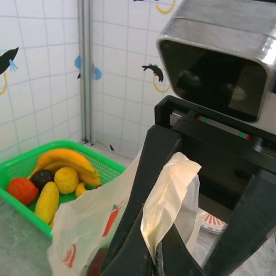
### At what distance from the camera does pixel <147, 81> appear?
Around 78.0 centimeters

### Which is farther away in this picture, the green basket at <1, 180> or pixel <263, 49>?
The green basket at <1, 180>

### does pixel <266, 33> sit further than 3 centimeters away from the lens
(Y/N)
Y

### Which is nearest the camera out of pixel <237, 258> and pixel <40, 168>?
Pixel <237, 258>

